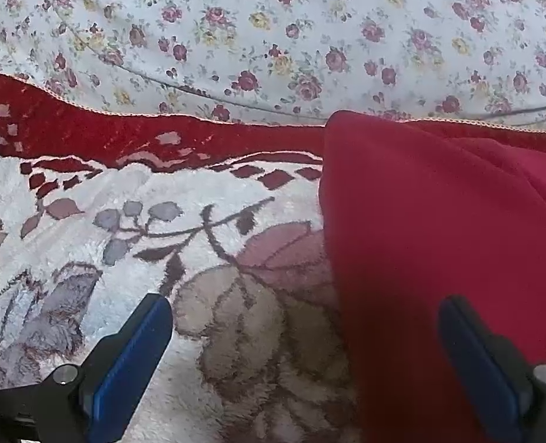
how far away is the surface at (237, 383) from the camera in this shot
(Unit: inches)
It's about 6.9 inches away.
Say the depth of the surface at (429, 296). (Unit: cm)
14.8 centimeters, roughly.
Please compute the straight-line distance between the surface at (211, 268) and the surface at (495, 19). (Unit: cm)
That's roughly 47.7 centimeters.
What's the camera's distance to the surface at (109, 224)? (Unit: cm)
The surface at (109, 224) sits about 26.5 centimeters away.
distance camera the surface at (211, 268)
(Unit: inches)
Its depth is about 9.3 inches.
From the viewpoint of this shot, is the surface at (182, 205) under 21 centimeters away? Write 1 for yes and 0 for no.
0
